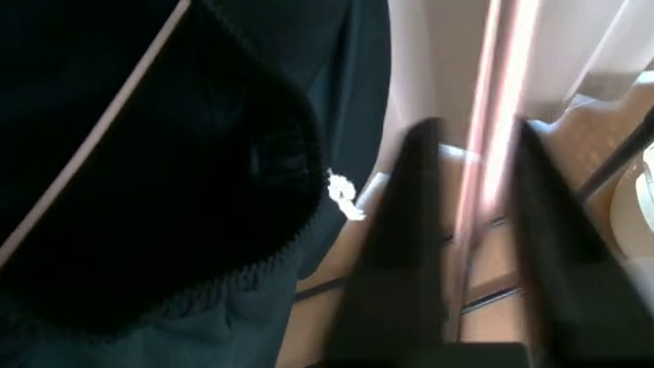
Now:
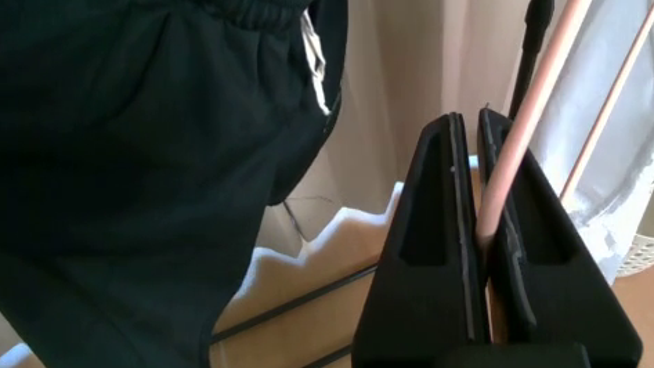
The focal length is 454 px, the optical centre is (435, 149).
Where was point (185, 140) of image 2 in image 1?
out of view
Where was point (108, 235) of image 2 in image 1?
out of view
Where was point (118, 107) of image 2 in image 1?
out of view
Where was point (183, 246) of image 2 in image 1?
out of view
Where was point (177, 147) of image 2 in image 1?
out of view
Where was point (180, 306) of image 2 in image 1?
out of view
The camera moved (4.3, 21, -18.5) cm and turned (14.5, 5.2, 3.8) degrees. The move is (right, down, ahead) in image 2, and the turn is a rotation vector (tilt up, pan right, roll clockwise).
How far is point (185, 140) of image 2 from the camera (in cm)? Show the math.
In image 1: out of view, so can't triangulate
Depth by eye ≈ 34.8 cm
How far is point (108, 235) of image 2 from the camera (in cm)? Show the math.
In image 1: out of view, so can't triangulate
Depth by eye ≈ 35.1 cm
